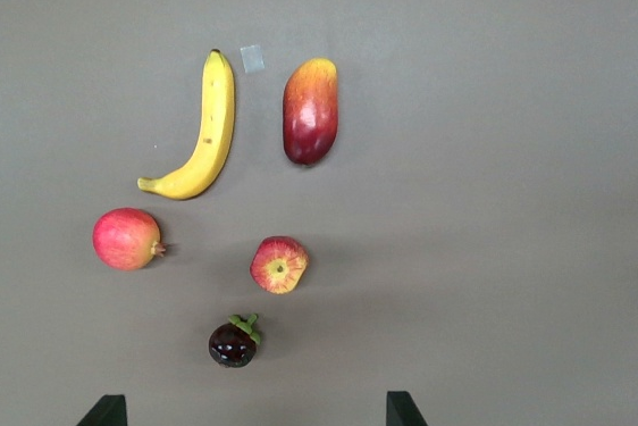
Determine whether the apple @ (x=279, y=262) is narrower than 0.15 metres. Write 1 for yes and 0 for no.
1

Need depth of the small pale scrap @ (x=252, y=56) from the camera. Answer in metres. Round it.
0.53

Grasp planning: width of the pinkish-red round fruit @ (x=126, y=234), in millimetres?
77

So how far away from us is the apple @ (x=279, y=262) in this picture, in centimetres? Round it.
52

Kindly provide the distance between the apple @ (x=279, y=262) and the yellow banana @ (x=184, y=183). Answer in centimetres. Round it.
15

